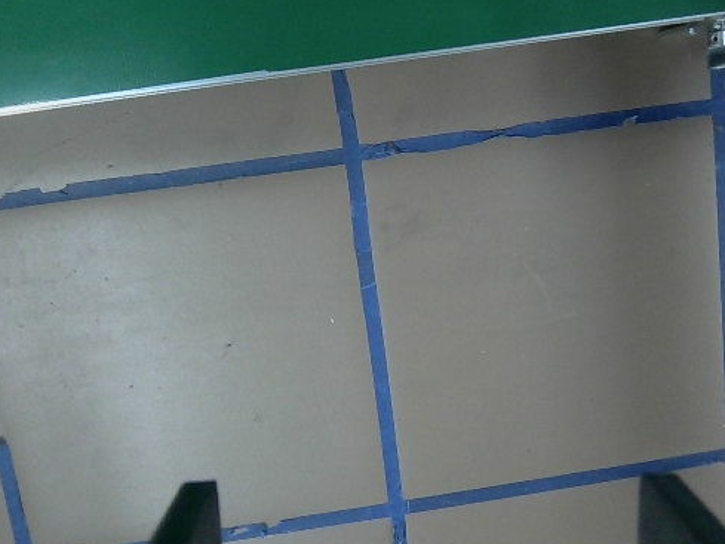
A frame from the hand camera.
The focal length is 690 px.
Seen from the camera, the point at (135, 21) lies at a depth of 13.2 inches.
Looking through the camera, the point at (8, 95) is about 13.3 inches away.
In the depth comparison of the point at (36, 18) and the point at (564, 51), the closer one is the point at (36, 18).
